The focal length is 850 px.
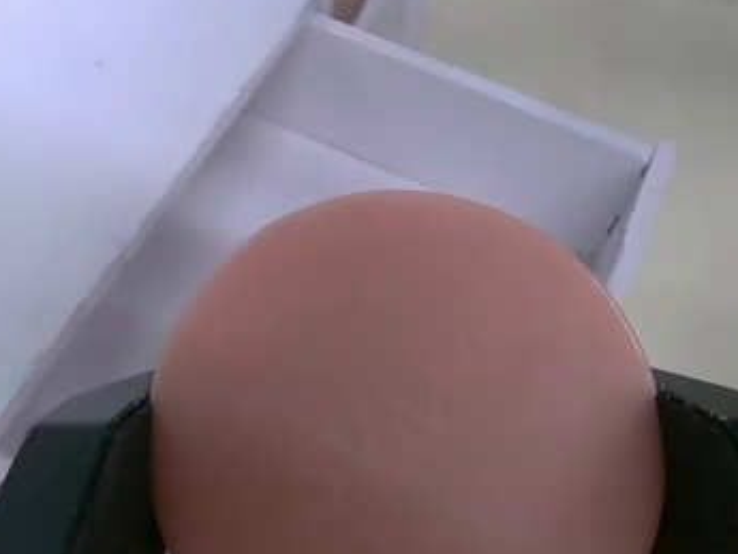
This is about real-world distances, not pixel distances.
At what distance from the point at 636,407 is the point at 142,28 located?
0.16m

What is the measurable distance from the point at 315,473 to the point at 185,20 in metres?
0.16

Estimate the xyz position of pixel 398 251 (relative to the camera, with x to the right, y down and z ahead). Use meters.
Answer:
(0.003, -0.003, 0.087)

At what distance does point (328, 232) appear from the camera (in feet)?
0.29

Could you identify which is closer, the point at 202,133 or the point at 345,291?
the point at 345,291

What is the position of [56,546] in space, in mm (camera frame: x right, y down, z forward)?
(-23, 20, 59)

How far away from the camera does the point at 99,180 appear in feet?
0.58

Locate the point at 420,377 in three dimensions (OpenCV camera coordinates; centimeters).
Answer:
(0.5, 1.0, 8.2)

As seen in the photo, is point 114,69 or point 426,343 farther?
point 114,69

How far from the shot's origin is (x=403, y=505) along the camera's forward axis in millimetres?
78

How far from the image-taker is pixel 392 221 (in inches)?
3.47

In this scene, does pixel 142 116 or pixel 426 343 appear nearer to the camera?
pixel 426 343

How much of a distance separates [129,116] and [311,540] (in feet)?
0.44

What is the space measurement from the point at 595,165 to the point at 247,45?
8.9cm

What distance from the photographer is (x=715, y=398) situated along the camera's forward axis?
0.271 ft

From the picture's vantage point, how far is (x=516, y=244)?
8.9 centimetres

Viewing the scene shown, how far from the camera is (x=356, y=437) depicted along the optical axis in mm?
80

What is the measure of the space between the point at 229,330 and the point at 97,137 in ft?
0.38

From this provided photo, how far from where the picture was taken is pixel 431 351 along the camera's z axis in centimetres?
8.3

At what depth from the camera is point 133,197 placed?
174 millimetres

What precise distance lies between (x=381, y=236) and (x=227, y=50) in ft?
0.43
